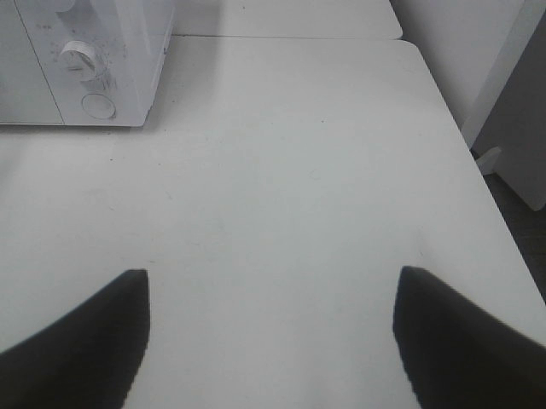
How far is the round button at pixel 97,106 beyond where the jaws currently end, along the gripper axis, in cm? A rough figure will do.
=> 39
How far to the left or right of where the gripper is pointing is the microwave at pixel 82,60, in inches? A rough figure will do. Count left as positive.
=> 7
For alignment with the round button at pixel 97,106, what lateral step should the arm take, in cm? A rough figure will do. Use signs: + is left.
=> 19
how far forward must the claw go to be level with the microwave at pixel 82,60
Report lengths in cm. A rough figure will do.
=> 35
